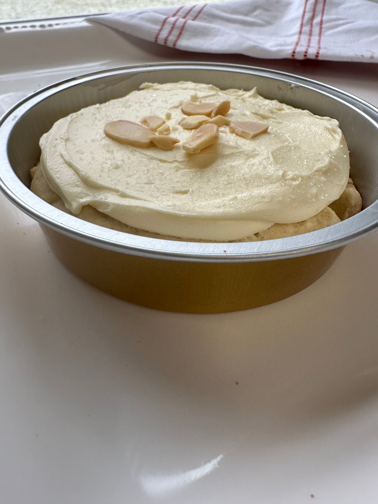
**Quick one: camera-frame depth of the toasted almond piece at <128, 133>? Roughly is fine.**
The toasted almond piece at <128, 133> sits 22 centimeters from the camera.

